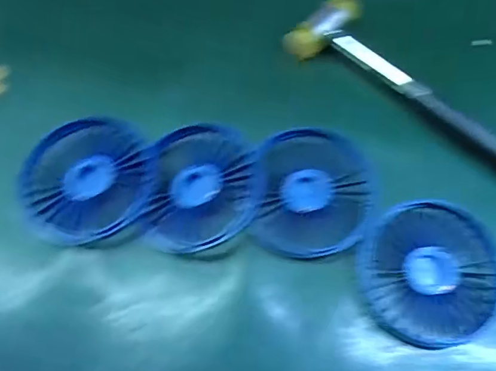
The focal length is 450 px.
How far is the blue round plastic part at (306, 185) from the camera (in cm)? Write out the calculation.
Edges: (311, 127), (311, 258)
True size ≈ 8.8 cm
Size in the image = 258 - 127 = 131 px
Distance = focal length * true size / size in the image = 450 * 8.8 / 131 = 30.2 cm
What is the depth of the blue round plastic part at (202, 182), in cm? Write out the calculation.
Edges: (202, 123), (202, 257)
True size ≈ 9.0 cm
Size in the image = 257 - 123 = 134 px
Distance = focal length * true size / size in the image = 450 * 9.0 / 134 = 30.2 cm
